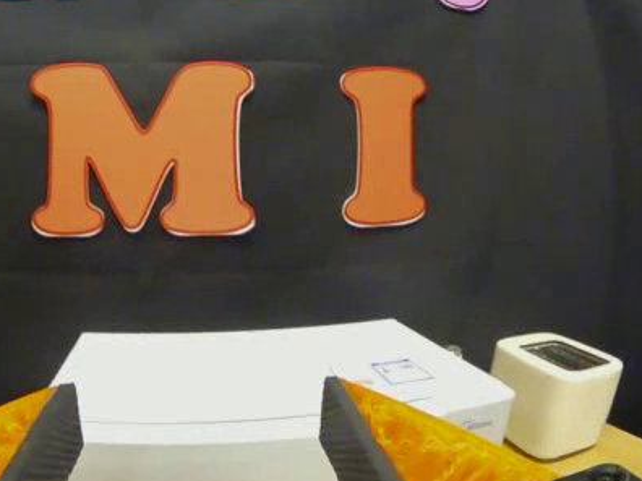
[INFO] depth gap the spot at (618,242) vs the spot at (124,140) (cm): 30.1
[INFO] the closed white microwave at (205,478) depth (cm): 36.9
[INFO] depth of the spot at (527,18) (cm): 98.4
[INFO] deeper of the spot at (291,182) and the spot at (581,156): spot at (581,156)
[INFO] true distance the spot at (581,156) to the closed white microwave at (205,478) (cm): 100.2
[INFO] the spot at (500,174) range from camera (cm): 97.7
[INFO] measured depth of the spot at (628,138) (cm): 102.6
